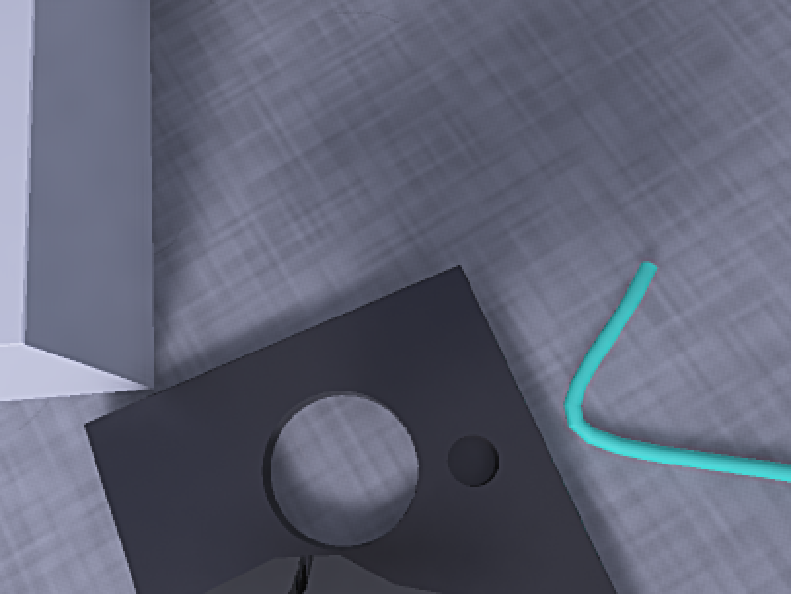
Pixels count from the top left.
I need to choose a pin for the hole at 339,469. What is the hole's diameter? Roughly 0.047m.
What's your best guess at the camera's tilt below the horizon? Roughly 74°.
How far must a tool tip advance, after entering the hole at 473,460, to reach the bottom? Roughly 0.010m.
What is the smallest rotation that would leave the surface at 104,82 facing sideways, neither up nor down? Roughly 0°.
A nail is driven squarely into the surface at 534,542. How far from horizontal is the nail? Roughly 90°.
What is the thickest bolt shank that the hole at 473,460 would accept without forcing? Roughly 0.015m.
